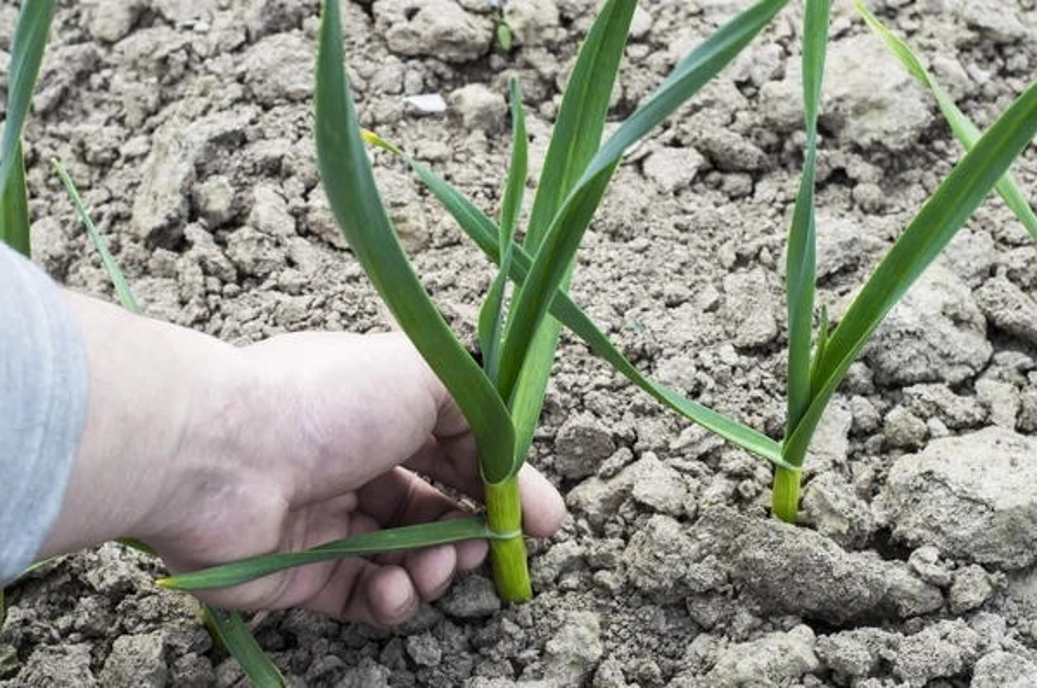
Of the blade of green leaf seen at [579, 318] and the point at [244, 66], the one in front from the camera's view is the blade of green leaf seen at [579, 318].
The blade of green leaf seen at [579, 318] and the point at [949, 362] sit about 18.4 centimeters from each other.
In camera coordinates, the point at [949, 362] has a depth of 67.7 centimeters.
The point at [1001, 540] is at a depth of 61.4 centimeters.
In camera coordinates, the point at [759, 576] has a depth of 61.6 centimeters.
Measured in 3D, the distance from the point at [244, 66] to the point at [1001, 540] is 38.0 centimeters.
